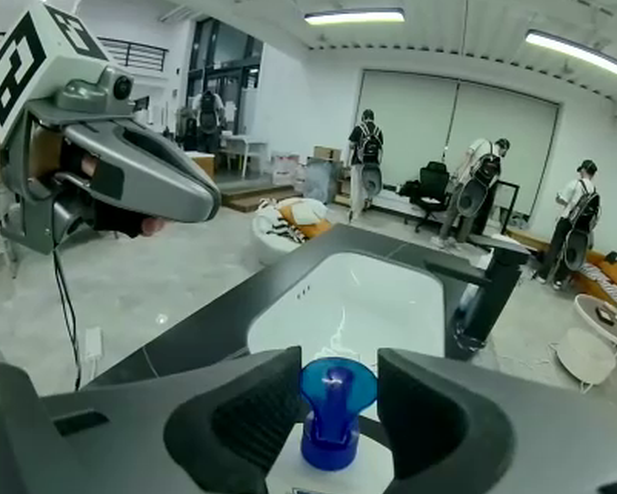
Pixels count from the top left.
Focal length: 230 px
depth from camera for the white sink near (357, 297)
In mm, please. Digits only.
611
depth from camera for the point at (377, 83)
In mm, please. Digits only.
3527
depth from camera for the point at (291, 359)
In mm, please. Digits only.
96
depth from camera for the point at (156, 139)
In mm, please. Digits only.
161
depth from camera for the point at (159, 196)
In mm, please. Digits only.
129
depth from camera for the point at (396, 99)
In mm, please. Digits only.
3478
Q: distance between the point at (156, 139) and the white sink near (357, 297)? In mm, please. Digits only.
563
